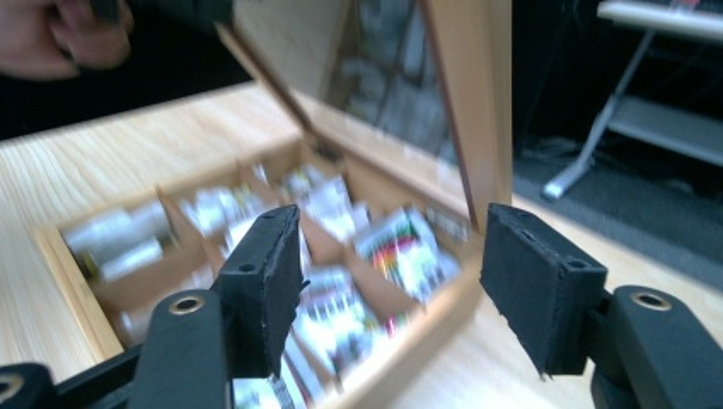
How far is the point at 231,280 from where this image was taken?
2.65 inches

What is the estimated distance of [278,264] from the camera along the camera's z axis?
7.6cm

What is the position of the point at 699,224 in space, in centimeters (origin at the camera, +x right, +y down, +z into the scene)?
(142.8, 8.3, 155.0)

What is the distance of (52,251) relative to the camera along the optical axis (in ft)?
0.76

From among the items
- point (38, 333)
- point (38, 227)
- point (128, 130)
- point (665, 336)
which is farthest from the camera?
point (128, 130)

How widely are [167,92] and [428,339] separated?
3.906 feet

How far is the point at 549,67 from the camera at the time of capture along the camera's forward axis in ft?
4.92

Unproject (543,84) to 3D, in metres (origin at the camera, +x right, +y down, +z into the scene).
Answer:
(0.754, -0.497, 1.525)

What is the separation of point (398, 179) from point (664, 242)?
1.63 metres

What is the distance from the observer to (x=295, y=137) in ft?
1.22

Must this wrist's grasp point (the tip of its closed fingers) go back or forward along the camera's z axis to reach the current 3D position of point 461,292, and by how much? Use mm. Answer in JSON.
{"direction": "forward", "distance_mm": 122}

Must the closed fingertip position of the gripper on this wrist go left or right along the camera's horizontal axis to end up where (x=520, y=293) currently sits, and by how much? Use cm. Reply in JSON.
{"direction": "right", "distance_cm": 2.7}

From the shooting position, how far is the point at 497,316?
12.28 inches

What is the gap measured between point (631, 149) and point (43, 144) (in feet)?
7.35

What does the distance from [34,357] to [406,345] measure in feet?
0.84

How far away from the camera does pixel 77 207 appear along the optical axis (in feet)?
1.23

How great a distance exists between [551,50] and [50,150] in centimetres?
160.9

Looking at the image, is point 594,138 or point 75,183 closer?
point 75,183

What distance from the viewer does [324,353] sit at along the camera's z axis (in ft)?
0.66

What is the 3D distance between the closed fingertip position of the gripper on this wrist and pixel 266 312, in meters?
0.05

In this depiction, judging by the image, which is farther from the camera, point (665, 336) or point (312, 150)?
point (312, 150)

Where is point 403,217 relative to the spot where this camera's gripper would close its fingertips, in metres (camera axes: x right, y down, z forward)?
(0.024, 0.003, 0.177)

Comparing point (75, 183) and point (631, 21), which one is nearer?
point (75, 183)

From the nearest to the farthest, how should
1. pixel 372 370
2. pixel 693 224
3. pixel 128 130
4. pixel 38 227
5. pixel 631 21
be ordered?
pixel 372 370 < pixel 38 227 < pixel 128 130 < pixel 631 21 < pixel 693 224

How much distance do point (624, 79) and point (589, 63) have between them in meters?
0.26

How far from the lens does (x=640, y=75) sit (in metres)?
1.65

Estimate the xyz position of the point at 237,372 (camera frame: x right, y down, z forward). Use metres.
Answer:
(-0.024, 0.033, 0.072)
